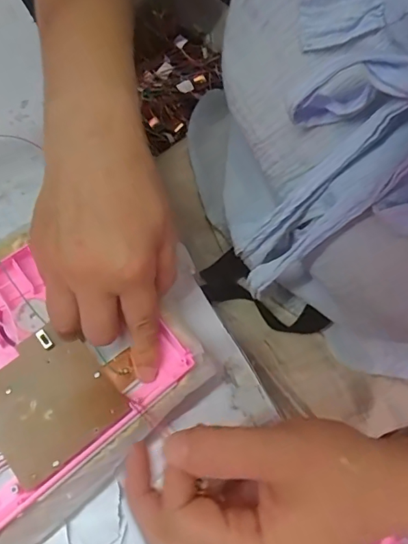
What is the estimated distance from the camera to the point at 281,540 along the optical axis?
8.26 inches

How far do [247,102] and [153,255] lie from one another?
0.12 m

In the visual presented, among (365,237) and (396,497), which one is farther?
(365,237)

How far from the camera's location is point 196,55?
83.8 centimetres

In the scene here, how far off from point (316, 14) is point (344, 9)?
0.60 inches

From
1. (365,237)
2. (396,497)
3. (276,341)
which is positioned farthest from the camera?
(276,341)

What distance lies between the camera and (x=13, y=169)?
14.61 inches

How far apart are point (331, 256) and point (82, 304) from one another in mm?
154

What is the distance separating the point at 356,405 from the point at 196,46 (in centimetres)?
70.0

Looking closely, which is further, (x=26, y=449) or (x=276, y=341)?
(x=276, y=341)

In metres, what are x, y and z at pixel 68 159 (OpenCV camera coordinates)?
(-0.076, -0.063, 0.247)

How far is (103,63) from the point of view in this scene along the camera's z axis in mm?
262

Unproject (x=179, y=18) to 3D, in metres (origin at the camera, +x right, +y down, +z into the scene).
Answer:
(-0.048, -0.491, 0.859)

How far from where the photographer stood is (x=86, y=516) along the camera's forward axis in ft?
0.96

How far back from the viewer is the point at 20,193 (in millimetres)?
365

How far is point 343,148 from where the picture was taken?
0.25 m

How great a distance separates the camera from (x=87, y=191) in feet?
0.80

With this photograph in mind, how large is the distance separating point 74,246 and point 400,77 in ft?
0.57

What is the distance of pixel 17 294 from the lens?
30.4 cm

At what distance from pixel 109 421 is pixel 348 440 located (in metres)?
0.14

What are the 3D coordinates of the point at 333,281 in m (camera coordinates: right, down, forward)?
(0.082, 0.004, 0.313)

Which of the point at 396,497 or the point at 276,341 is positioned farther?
the point at 276,341

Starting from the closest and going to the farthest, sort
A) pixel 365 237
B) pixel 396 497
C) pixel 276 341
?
pixel 396 497
pixel 365 237
pixel 276 341
